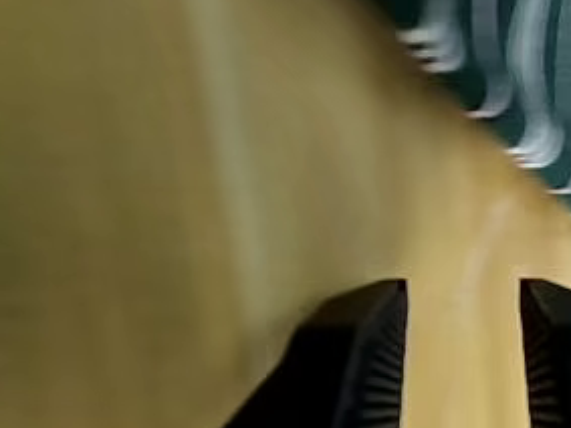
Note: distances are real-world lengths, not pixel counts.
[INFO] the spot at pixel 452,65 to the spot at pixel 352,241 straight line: 32 mm
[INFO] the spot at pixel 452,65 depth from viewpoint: 93 mm
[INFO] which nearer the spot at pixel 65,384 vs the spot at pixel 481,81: The spot at pixel 65,384
